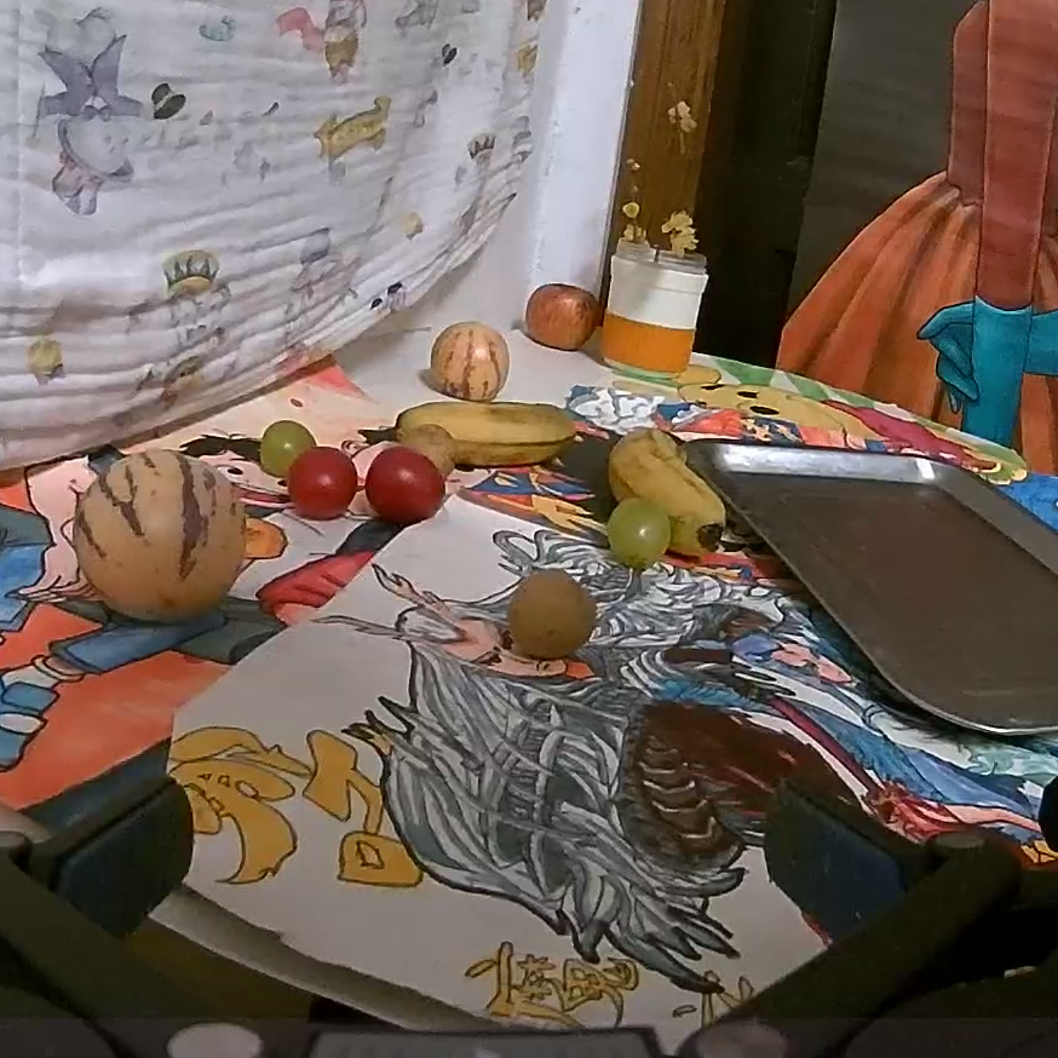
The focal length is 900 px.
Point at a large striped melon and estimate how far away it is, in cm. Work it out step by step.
Position in the image: (156, 535)
Opposite edges: (157, 449), (157, 620)
Span in pixels = 620 − 449 = 171 px
Physical span ≈ 4.9 cm
Distance = focal length × physical span / span in pixels = 900 × 4.9 / 171 = 25.8 cm
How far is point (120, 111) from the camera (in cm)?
27.9
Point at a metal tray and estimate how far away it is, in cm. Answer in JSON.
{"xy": [984, 617], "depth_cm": 35.8}
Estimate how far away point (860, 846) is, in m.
0.106
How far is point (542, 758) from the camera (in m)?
0.223
